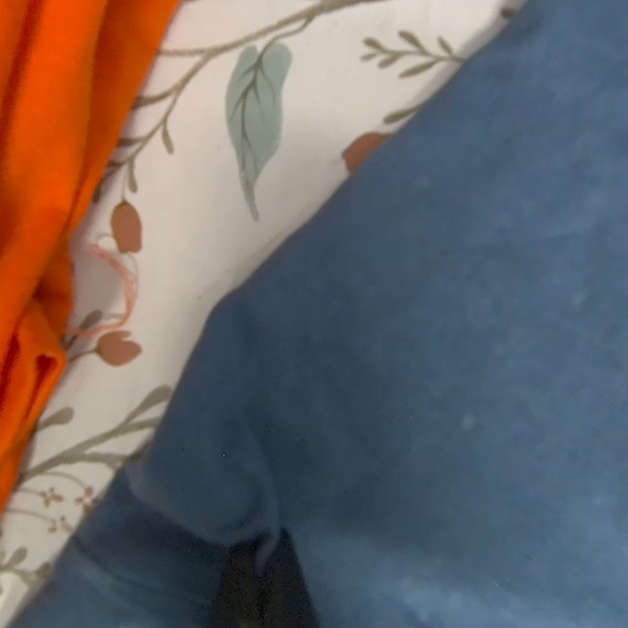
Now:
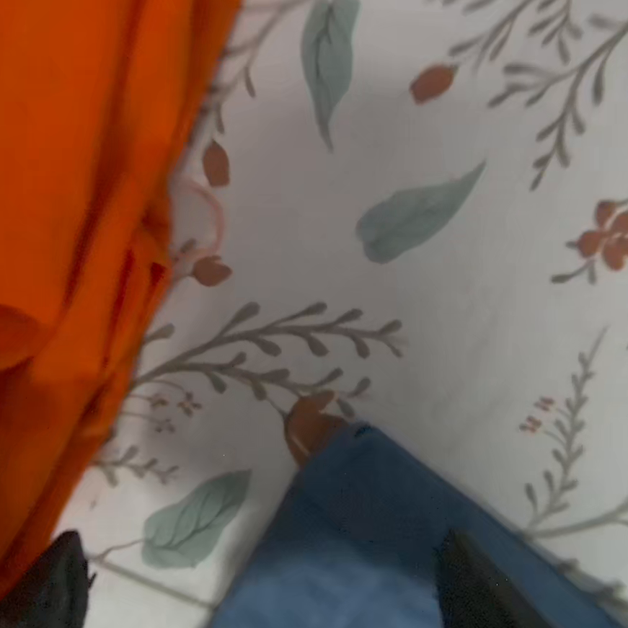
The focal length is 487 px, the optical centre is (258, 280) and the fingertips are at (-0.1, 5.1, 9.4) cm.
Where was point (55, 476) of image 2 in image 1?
out of view
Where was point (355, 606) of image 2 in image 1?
out of view
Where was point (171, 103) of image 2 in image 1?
[67, 165]
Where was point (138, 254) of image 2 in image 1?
[25, 340]
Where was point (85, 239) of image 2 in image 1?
out of view
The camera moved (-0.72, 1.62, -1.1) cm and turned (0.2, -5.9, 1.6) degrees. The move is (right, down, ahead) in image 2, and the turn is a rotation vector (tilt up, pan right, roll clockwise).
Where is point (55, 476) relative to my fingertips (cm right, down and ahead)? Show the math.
Match in image 1: out of view, so can't triangulate
Depth ≈ 10.2 cm
Right of the camera ≈ -4.3 cm
Down from the camera ≈ 3.9 cm
Offset = (right, down, depth) − fingertips = (-4.3, 3.9, 10.2) − (-0.1, 5.1, 9.4) = (-4.2, -1.2, 0.8) cm
Between the fingers? maybe
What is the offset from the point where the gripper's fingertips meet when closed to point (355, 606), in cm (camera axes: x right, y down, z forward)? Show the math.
Match in image 1: out of view, so can't triangulate
Depth ≈ 10.7 cm
Right of the camera ≈ 2.1 cm
Down from the camera ≈ 6.7 cm
Offset = (right, down, depth) − fingertips = (2.1, 6.7, 10.7) − (-0.1, 5.1, 9.4) = (2.2, 1.6, 1.3) cm
Between the fingers? no
